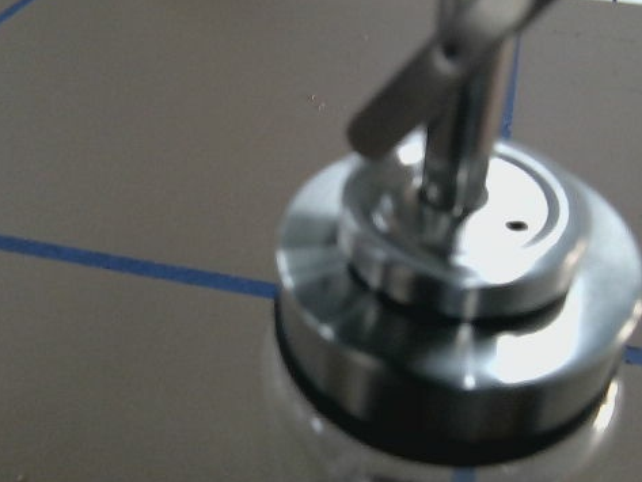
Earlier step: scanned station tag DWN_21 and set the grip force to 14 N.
Operator: Give me the depth of the spot @ (x=456, y=296). (Unit: meters) Digits only.
Robot: 0.142
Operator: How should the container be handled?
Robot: Gently, keeping it upright
Operator: what depth is the spot at (x=268, y=201) at
(Unit: meters) Digits only.
Robot: 0.351
Operator: How far is the spot at (x=186, y=283) from where the picture was taken? (Unit: meters) Digits only.
Robot: 0.307
Operator: Out of the spot at (x=511, y=34) and the spot at (x=76, y=388), which one is the farther away?
Robot: spot at (x=76, y=388)
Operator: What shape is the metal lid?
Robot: Round, with a stepped top
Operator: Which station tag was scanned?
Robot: The scanned station tag was DWN_21.
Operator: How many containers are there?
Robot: One
